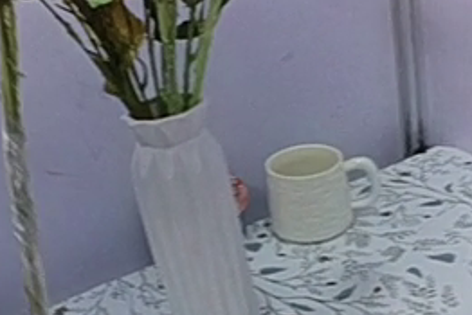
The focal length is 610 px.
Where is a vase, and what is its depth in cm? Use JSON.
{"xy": [184, 193], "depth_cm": 47.2}
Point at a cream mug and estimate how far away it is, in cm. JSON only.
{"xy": [316, 206], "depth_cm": 69.4}
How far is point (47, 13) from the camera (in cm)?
61.3
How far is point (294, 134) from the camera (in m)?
0.840
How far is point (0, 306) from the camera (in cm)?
70.2
